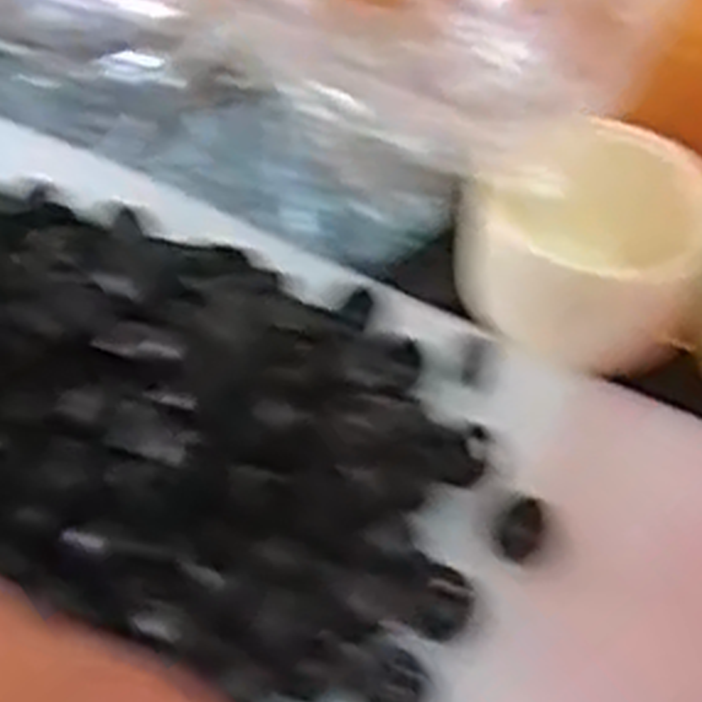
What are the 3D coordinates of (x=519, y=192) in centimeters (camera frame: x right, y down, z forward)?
(4.7, -4.4, 38.6)

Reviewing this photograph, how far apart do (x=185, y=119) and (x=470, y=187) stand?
0.090m

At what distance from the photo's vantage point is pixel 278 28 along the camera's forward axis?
0.397 meters

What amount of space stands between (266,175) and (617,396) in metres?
0.126

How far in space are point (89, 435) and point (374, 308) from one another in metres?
0.101

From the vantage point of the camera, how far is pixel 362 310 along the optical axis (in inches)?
15.21

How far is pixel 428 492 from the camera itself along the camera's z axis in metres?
0.353

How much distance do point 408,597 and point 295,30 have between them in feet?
0.554

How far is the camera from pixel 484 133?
1.259ft

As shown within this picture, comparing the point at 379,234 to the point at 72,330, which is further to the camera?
the point at 379,234

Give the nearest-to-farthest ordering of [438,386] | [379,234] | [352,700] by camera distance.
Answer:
1. [352,700]
2. [438,386]
3. [379,234]

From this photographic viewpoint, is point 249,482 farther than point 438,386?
No

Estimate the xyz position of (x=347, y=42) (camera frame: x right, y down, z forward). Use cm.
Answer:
(-0.1, -9.0, 40.0)

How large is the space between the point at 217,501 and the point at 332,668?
0.046m

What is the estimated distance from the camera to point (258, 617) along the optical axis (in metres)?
0.307

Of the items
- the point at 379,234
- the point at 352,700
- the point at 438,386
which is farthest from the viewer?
the point at 379,234

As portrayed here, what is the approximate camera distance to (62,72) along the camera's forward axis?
1.329ft

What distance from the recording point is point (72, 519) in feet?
1.024

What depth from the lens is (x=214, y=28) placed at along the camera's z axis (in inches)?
15.57

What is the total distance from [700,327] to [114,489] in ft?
0.588

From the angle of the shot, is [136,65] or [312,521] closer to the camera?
[312,521]

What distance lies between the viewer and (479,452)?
0.357 meters

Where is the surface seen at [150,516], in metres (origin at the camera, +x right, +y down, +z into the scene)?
(-0.046, 0.038, 0.314)
